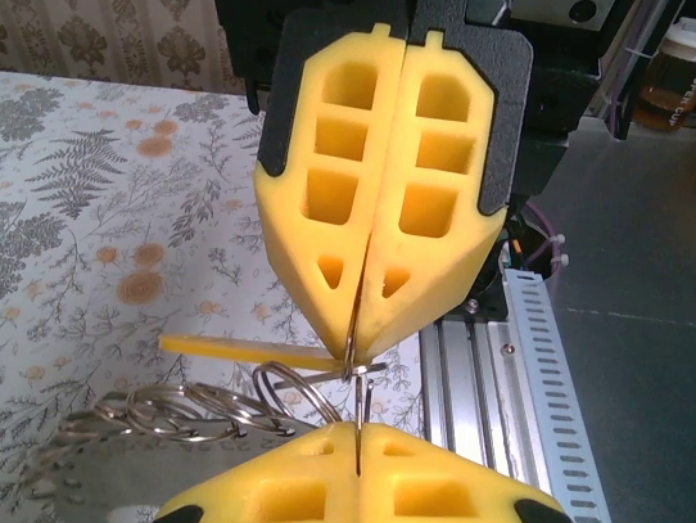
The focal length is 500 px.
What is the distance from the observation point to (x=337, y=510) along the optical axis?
0.063 m

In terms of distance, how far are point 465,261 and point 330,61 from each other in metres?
0.049

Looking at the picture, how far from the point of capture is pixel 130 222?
508 millimetres

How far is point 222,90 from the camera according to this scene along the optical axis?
75.8 cm

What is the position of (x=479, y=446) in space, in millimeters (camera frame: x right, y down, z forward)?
(101, 142, 383)

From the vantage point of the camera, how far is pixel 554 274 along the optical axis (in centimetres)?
51.5

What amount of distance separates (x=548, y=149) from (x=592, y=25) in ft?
0.114

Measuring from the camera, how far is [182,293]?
0.455m

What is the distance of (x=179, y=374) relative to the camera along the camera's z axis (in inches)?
15.77

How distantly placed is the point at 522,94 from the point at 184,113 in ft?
2.039

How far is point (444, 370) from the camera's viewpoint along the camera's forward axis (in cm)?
42.8

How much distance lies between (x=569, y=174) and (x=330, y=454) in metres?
0.643

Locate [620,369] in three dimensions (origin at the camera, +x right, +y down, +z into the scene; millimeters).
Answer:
(244, 96, 443)

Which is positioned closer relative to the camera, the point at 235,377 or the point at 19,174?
the point at 235,377

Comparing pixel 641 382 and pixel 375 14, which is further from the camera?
pixel 641 382

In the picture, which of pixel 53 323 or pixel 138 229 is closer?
pixel 53 323

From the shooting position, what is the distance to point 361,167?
9.8cm
